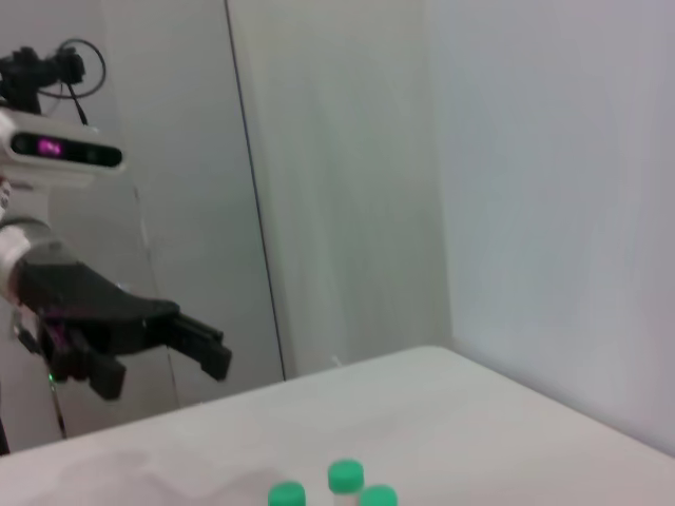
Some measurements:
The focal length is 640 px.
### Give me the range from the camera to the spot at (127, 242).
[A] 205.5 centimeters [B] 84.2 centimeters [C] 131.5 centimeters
[A] 205.5 centimeters

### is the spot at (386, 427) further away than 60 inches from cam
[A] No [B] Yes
[A] No

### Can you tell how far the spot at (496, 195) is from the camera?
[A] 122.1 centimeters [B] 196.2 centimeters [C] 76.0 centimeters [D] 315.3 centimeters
[C] 76.0 centimeters

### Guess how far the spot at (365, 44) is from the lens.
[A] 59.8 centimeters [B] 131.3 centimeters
[B] 131.3 centimeters

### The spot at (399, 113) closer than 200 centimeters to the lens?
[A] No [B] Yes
[B] Yes

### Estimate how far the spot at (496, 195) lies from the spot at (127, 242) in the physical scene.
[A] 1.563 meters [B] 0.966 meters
[A] 1.563 meters

